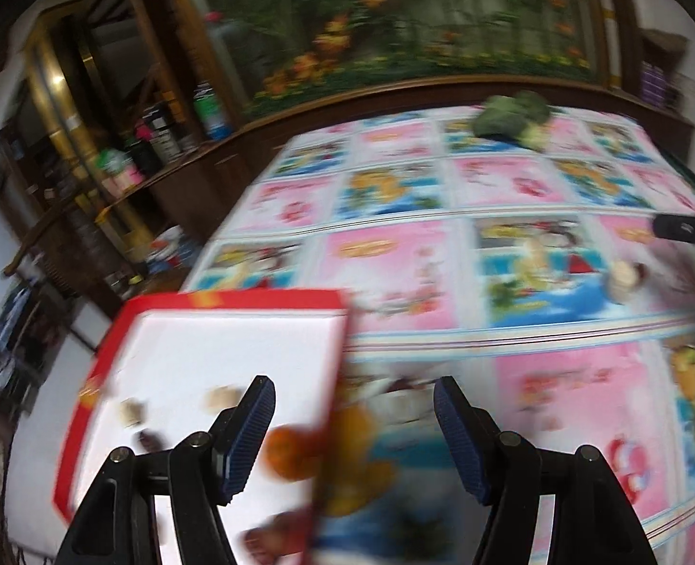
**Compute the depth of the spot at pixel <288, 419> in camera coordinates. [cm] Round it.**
17 cm

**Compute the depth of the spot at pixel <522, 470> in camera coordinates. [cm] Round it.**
5 cm

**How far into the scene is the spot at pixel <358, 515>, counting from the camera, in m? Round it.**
0.13 m

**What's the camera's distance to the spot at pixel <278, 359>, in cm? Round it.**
21 cm

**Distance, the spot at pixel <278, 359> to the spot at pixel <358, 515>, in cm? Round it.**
13 cm

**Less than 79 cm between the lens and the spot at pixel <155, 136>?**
no

